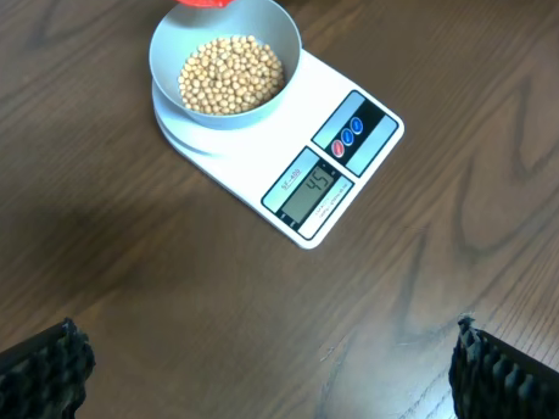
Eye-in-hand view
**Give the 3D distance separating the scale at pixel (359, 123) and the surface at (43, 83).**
0.319 metres

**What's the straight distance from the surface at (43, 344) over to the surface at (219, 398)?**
0.262 metres

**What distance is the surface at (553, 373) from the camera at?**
0.073 metres

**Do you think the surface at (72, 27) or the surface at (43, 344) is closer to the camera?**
The surface at (43, 344)

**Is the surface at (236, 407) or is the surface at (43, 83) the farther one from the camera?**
The surface at (43, 83)

